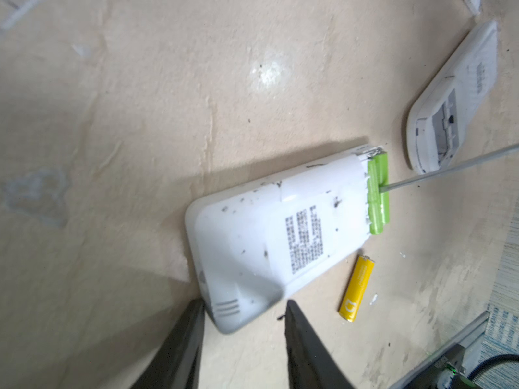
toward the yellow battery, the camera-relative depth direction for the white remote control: farther
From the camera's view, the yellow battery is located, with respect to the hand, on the right.
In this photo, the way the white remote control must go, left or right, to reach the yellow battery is right.
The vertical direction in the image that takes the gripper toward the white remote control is up.
